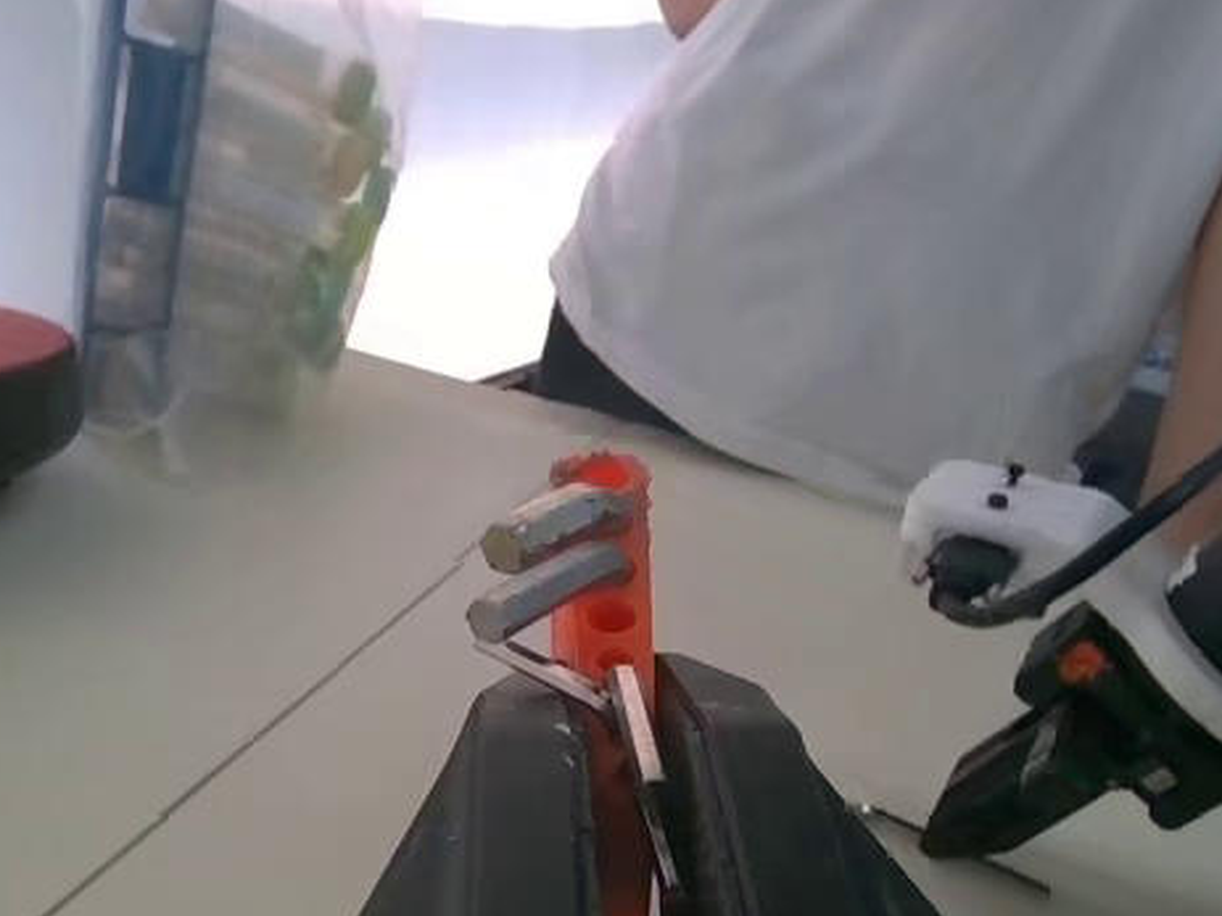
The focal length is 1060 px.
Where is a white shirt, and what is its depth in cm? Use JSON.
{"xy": [880, 246], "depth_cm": 63.7}
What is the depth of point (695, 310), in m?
0.689
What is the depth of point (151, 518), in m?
0.480
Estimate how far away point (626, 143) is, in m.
0.700
